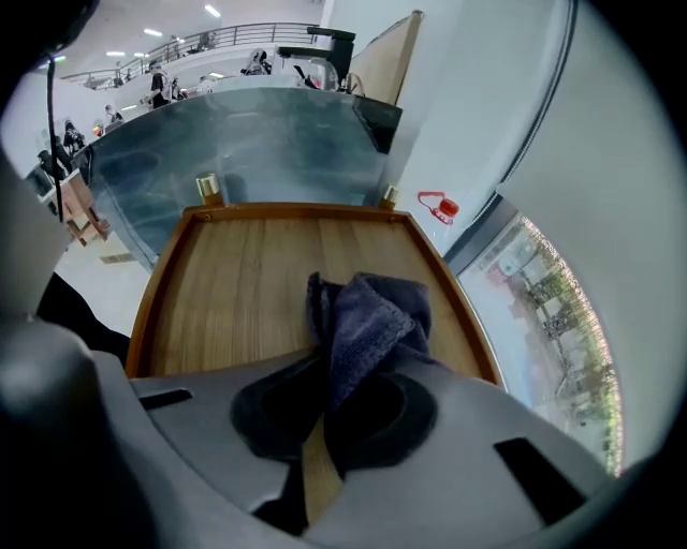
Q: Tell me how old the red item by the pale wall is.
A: The photo can't show how old the red item is.
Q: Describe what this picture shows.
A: A fisheye view from a grey and black gripper shows a dark bluish cloth at its jaws over a brown-rimmed wooden surface, with a curved grey-green panel, a bright hall with railings behind it and a window on the right.
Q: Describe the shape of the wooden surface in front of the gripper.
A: It is roughly rectangular, with a raised rim around its edge.
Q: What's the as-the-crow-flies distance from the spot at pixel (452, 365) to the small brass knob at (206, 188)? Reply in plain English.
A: It comes to 12.1 inches.
